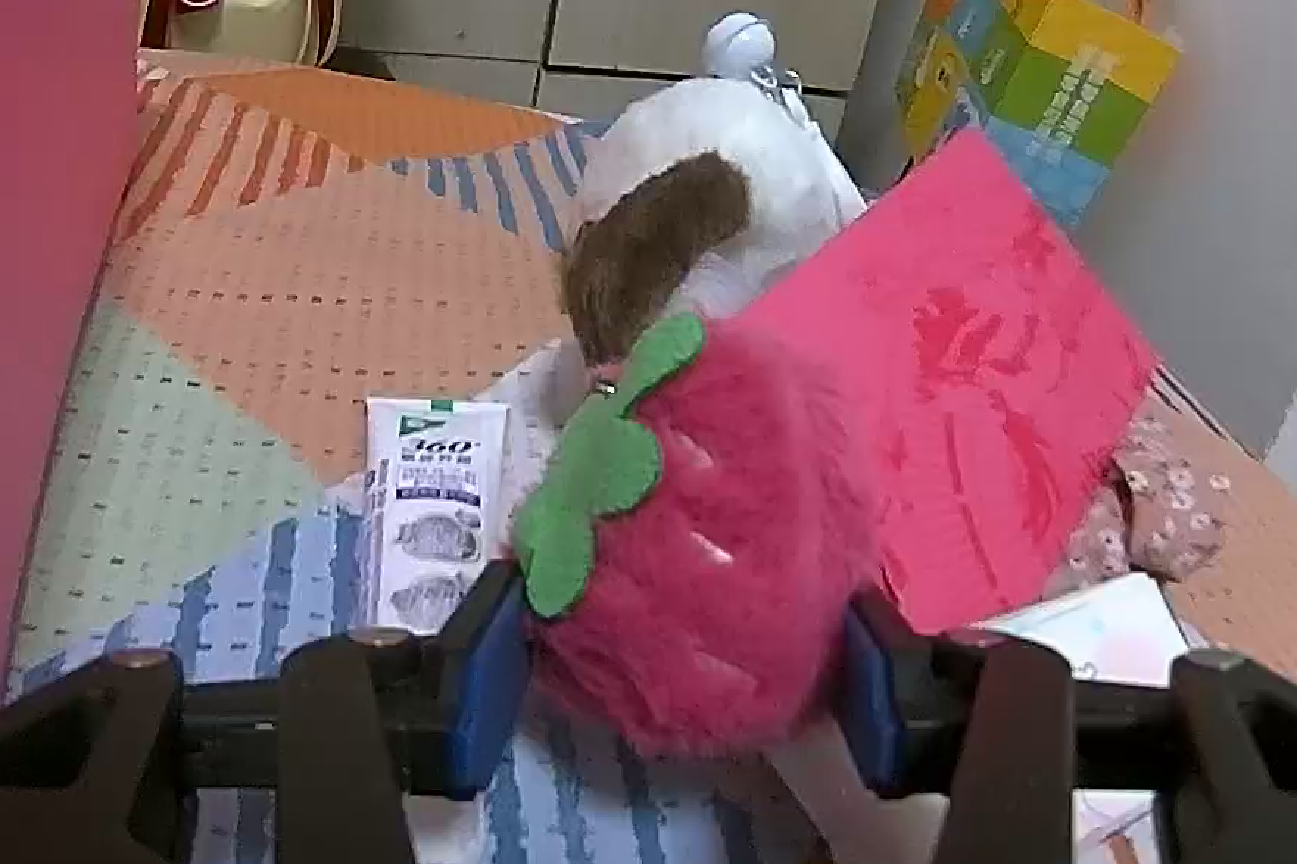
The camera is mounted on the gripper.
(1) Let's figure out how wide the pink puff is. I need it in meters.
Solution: 0.029
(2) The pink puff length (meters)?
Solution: 0.055
